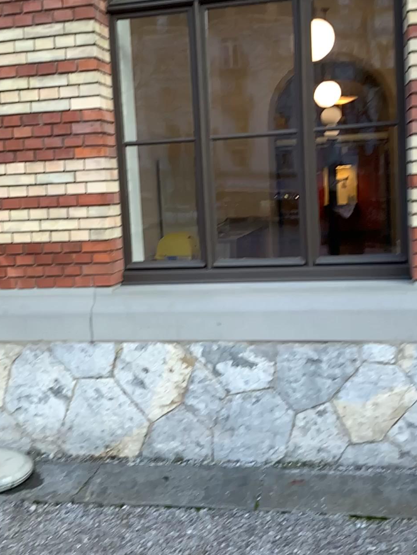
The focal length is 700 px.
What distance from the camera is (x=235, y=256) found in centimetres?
426

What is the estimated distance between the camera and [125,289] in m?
4.14

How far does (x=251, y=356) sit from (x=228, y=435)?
1.62 feet

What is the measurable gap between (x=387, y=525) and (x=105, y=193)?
7.71 ft

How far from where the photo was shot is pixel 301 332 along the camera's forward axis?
12.8ft

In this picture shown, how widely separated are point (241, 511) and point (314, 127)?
7.09ft

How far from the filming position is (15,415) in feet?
14.1

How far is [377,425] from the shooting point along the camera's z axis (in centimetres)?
389

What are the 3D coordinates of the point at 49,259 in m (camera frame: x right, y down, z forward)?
(-0.97, -0.11, 4.24)

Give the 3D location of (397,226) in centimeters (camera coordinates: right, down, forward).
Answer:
(104, -28, 393)

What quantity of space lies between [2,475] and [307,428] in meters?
1.71

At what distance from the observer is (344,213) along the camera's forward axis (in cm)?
412

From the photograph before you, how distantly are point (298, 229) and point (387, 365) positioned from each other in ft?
3.08

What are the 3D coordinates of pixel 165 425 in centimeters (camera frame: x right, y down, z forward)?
(-25, 86, 411)

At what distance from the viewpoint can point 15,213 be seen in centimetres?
423

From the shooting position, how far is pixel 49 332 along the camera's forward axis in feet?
13.7

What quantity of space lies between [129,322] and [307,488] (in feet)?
4.37

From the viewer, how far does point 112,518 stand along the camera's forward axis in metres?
3.49
